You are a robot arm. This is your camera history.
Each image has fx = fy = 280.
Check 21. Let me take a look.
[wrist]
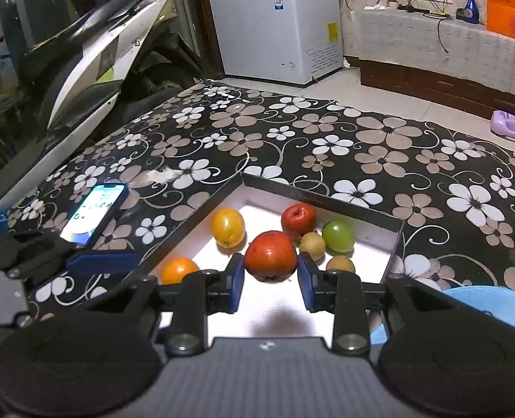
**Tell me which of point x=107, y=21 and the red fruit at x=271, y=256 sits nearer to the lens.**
the red fruit at x=271, y=256

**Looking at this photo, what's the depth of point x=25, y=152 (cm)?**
91.7 cm

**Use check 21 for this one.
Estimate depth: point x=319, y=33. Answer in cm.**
163.3 cm

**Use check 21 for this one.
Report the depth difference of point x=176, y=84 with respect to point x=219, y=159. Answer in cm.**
90.1 cm

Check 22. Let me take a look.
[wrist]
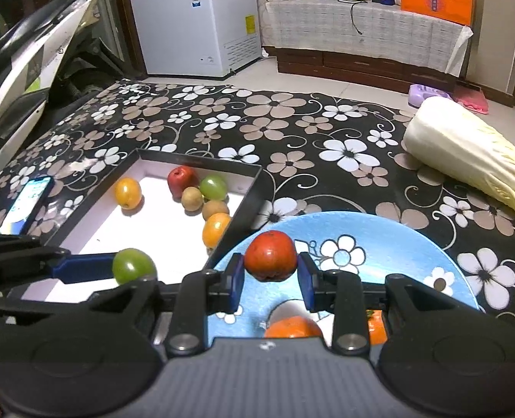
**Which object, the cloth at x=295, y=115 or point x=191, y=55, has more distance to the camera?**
point x=191, y=55

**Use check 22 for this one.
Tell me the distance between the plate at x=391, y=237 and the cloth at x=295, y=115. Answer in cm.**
28.3 cm

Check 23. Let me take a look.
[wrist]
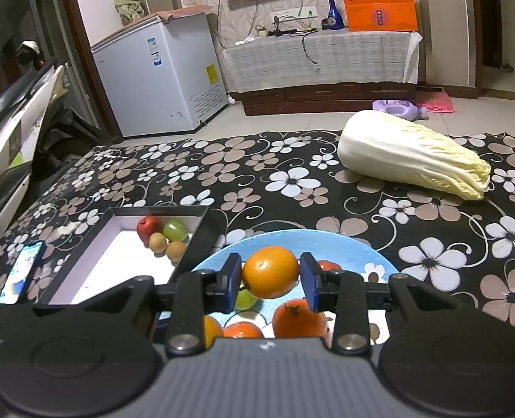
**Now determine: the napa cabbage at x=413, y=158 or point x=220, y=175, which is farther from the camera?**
point x=220, y=175

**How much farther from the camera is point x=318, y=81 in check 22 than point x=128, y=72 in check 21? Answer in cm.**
64.6 cm

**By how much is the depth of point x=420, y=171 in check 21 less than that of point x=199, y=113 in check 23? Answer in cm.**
165.4 cm

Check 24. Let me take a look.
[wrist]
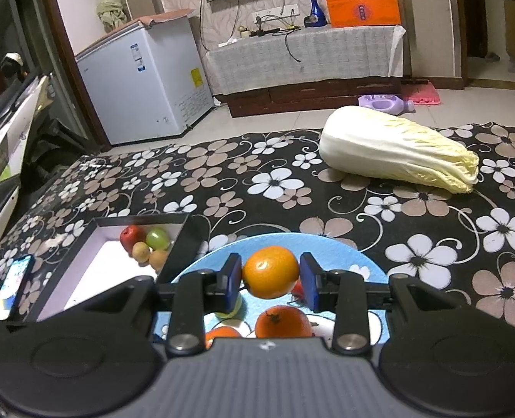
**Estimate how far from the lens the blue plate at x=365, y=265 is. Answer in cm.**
21.7 cm

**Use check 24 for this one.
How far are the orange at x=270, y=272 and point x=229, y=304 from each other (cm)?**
3.8 cm

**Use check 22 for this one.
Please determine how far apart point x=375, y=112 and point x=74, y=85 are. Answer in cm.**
130.6 cm

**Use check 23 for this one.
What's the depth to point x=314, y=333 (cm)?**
19.4 cm

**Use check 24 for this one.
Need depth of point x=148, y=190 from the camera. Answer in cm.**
48.3 cm

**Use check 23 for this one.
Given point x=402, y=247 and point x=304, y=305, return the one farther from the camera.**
point x=402, y=247

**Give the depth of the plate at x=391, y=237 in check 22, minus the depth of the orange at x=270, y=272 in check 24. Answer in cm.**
8.7 cm

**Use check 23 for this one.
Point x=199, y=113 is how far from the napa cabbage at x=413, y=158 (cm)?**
188.7 cm

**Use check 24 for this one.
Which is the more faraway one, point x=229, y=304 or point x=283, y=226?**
point x=283, y=226

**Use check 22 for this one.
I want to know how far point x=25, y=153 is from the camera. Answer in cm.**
49.4 cm

